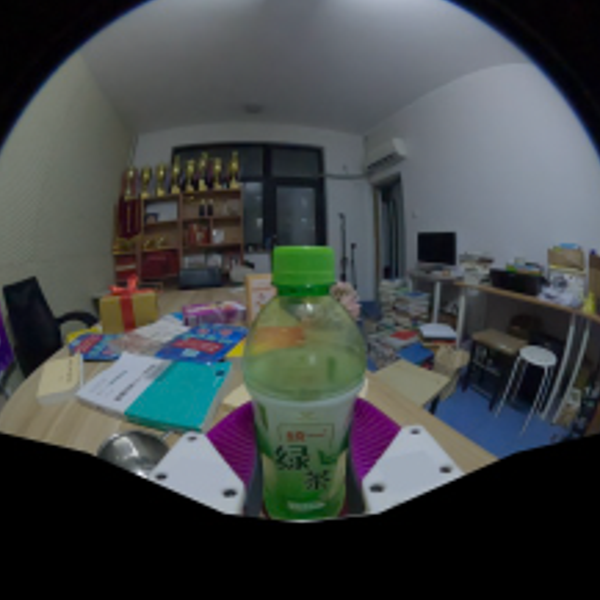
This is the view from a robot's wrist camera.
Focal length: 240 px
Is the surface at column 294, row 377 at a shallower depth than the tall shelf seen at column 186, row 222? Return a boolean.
True
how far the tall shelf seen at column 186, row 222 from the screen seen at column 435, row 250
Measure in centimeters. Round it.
About 292 cm
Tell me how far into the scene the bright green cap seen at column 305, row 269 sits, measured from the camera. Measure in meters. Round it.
About 0.10 m
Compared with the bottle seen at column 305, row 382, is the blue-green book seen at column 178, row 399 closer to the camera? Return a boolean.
False
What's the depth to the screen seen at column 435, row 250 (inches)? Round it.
About 87 in
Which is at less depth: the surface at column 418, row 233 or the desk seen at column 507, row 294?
The desk seen at column 507, row 294
